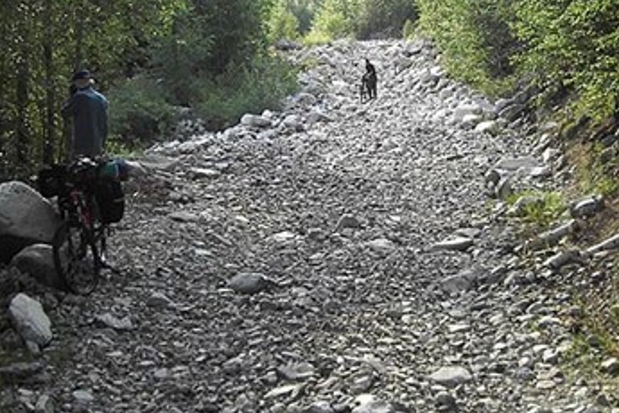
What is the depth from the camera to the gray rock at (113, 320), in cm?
791.8
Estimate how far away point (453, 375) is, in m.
6.469
